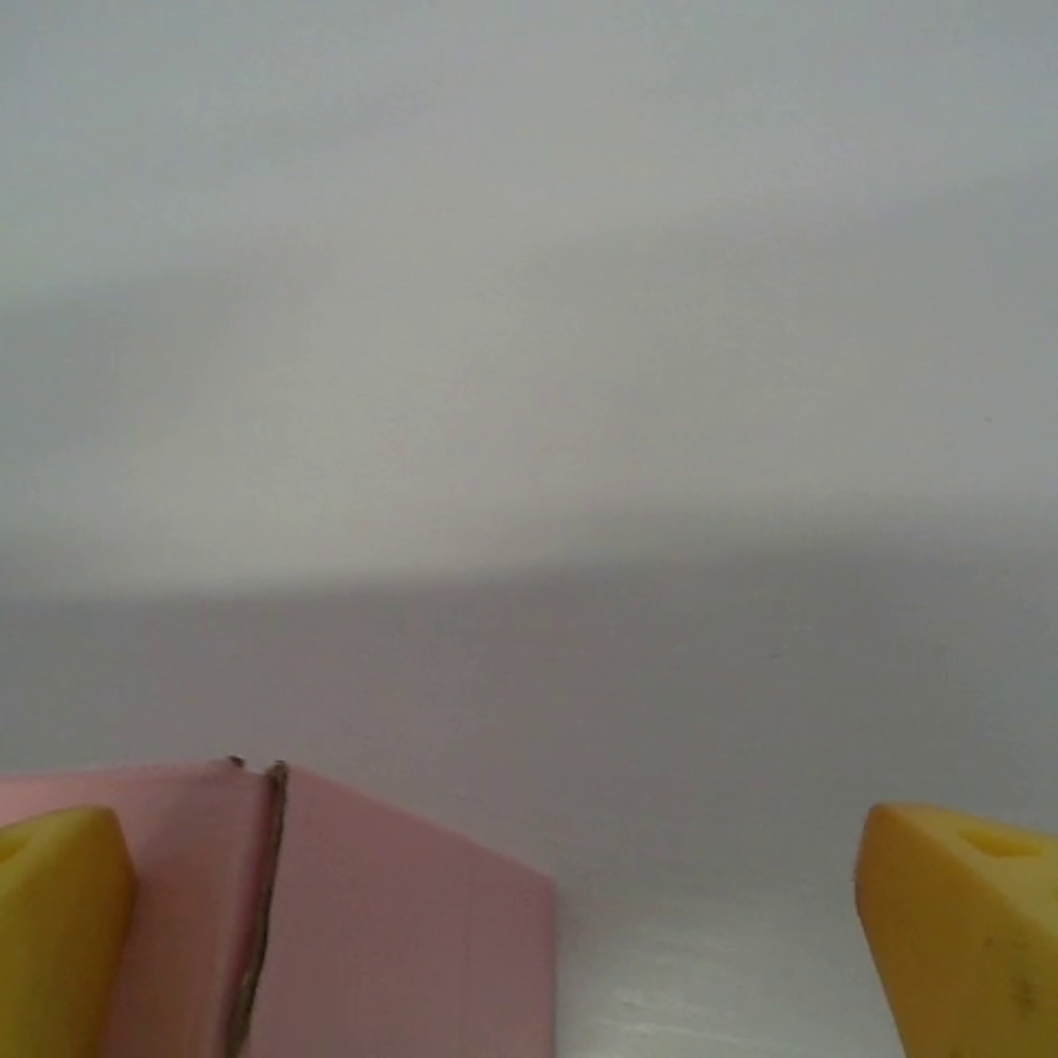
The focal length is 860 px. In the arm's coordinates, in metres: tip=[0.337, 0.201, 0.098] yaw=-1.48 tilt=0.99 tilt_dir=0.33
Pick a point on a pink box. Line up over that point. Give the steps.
Pink box: pixel (316, 924)
Spot straight below the gripper: (650, 910)
Error right in the image ≈ -0.022 m
Error up in the image ≈ -0.006 m
Image right, in the arm's axes = (cos(yaw), sin(yaw)) = (cos(-1.48), sin(-1.48)) = (0.091, -0.996)
Image up, in the arm's axes = (-sin(yaw), cos(yaw)) = (0.996, 0.091)
Move = error right * image right + error up * image up = -0.022 * (0.091, -0.996) + (-0.006) * (0.996, 0.091) = (-0.008, 0.021) m
Target = tip + move = (0.337, 0.201) + (-0.008, 0.021) = (0.329, 0.222) m
Distance to move = sqrt((-0.008)^2 + 0.021^2) = 0.022 m
Lined up before the move (within 0.02 m)? 0.022 >= 0.02, so no
